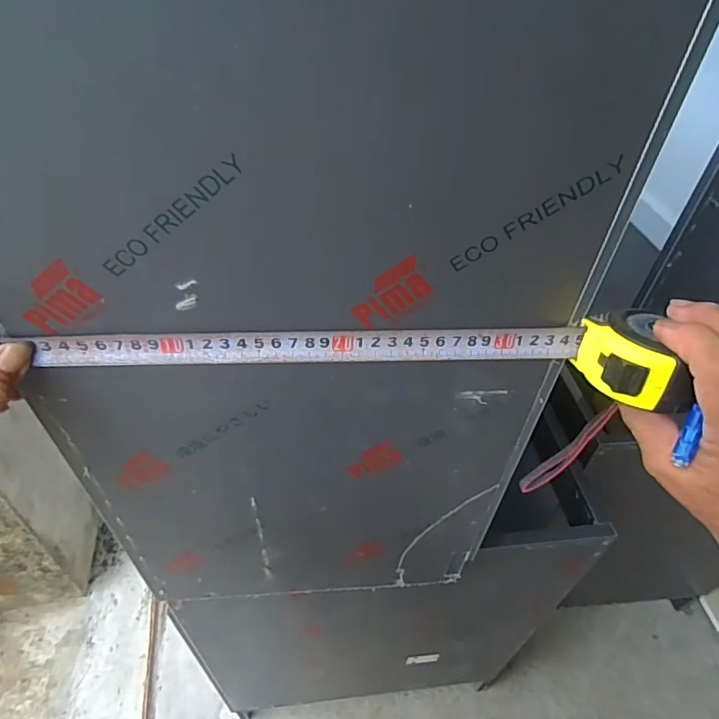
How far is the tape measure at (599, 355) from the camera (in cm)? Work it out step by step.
Edges: (33, 338), (693, 393)
True size ≈ 39.1 cm
Size in the image = √((693 − 33)² + (393 − 338)²) = 662 px
Focal length ≈ 480 px
Depth = focal length × true size ÷ size in the image = 480 × 39.1 ÷ 662 = 28.4 cm
